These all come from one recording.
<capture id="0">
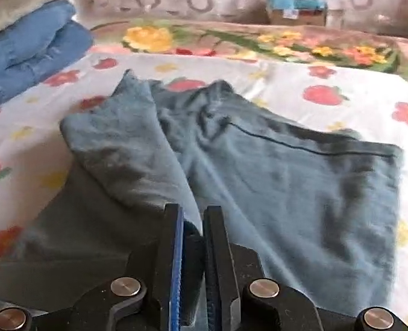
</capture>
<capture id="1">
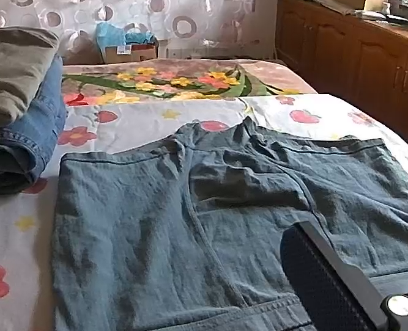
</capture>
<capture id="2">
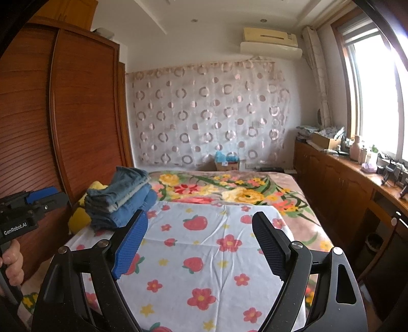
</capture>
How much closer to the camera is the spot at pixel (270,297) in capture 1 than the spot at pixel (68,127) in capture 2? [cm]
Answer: 43.4 cm
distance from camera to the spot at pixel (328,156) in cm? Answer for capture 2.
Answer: 116.2 cm
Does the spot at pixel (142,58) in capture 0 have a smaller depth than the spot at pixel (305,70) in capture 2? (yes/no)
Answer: yes
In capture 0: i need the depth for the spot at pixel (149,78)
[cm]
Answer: 45.4 cm
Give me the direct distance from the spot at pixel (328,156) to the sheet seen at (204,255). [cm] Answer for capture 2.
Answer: 153.1 cm
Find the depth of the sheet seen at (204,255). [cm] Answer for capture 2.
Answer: 35.6 cm
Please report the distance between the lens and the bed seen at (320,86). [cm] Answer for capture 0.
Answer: 41.1 cm
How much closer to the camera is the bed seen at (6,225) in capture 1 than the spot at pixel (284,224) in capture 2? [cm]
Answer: 11.2 cm
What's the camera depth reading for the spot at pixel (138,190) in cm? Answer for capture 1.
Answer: 38.2 cm
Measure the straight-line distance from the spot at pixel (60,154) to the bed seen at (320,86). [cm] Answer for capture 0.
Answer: 29.4 cm
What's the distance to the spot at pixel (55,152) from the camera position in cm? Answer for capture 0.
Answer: 33.6 cm
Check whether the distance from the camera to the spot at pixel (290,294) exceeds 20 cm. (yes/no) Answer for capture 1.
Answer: yes
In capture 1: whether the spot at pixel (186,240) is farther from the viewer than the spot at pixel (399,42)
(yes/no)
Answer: no
